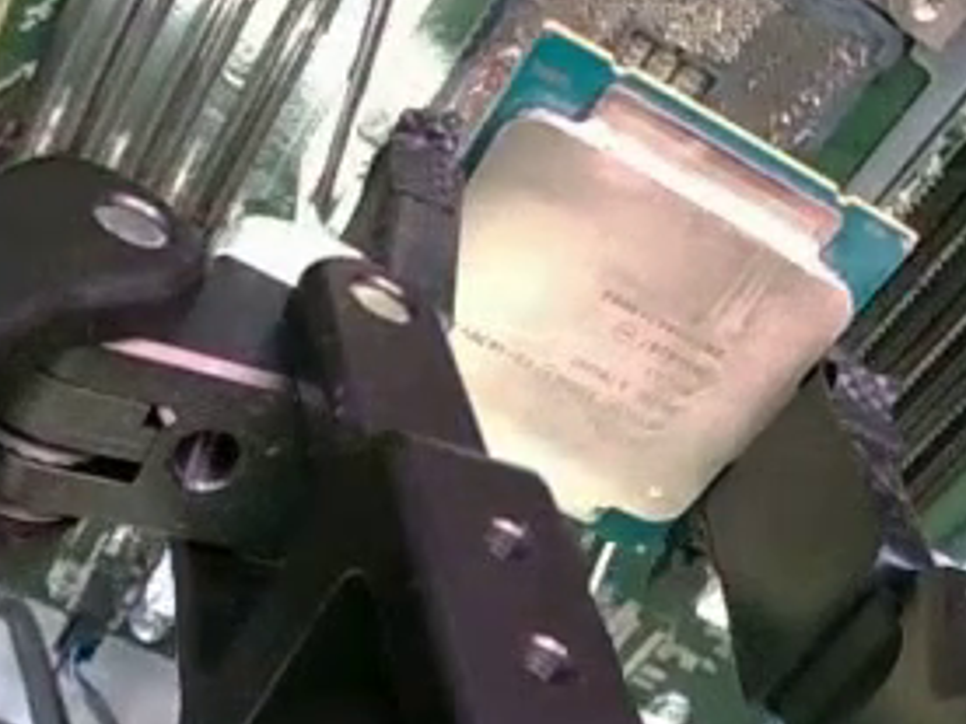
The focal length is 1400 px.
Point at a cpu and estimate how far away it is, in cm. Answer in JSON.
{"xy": [659, 292], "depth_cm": 14.4}
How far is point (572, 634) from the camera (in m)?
0.08
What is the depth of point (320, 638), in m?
0.09
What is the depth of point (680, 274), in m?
0.14
